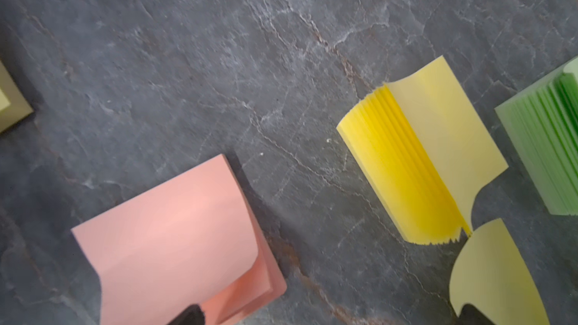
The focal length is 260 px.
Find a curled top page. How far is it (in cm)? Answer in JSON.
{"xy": [414, 133], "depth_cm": 12.4}
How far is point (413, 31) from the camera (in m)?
0.169
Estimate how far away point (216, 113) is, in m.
0.148
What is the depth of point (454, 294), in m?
0.156
